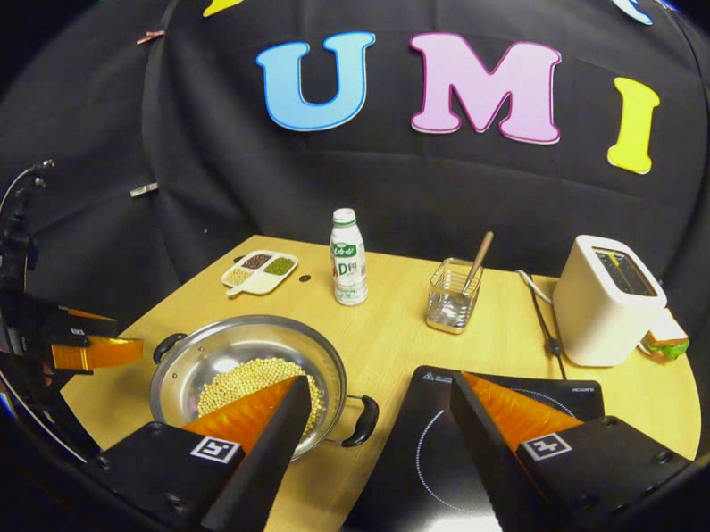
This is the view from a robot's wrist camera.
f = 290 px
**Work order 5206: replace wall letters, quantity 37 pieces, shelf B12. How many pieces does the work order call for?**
The work order calls for 37 pieces.

**How far away does point (221, 323) sit from the point where this was shot? Use centimeters. A rough figure will do.**
about 40cm

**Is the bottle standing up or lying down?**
The bottle is standing upright.

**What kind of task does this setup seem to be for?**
It looks like a robot gripper setup for a cooking or food preparation task.

**How much distance separates the camera from point (470, 317)? Use centimeters. A rough figure will do.**
about 49cm

**Depth estimate for point (138, 265), please. Use centimeters. A rough figure will do.**
about 88cm

**Tell me the distance from the viewpoint to the cooktop near (432, 452). Use centimeters. A rough figure will do.**
about 25cm

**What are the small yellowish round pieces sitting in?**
They are in a shiny metal pot with dark handles.

